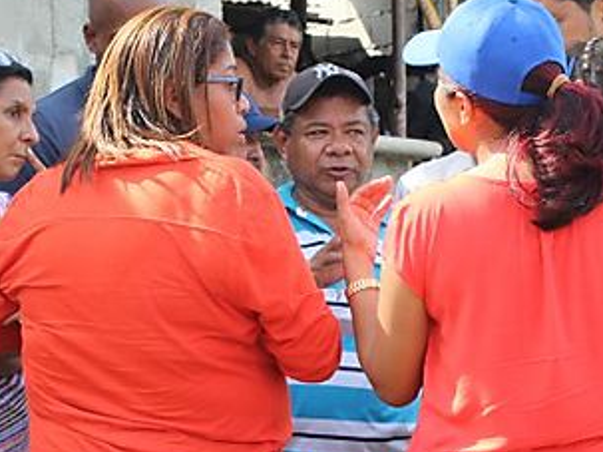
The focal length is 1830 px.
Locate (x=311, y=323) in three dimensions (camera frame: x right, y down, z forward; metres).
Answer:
(0.02, 0.17, 3.22)

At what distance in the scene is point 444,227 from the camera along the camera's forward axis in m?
3.06

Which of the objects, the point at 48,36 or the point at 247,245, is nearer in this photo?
the point at 247,245

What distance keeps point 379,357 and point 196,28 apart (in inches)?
26.9

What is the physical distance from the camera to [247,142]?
457cm

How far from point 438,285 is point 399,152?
3.80 meters

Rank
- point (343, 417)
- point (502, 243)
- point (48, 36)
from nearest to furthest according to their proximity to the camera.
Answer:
point (502, 243) < point (343, 417) < point (48, 36)

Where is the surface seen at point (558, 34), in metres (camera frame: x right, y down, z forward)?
(0.45, -0.33, 3.21)

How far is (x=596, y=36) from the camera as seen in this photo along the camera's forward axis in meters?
4.14

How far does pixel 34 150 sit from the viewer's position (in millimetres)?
4653

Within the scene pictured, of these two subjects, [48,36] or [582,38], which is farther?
[48,36]

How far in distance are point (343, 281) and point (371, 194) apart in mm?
200

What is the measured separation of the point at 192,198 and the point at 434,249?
44 centimetres

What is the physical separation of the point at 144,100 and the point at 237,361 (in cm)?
50

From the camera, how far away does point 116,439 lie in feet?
10.5

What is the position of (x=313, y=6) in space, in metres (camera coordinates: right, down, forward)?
(0.08, -1.49, 12.42)

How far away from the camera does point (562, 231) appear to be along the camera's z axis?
3054mm

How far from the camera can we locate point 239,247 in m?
3.17

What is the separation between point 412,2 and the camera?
11.2m

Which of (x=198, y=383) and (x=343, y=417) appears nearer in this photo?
(x=198, y=383)

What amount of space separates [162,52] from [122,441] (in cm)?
70

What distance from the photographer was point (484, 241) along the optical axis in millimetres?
3047

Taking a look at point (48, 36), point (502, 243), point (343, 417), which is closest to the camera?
point (502, 243)
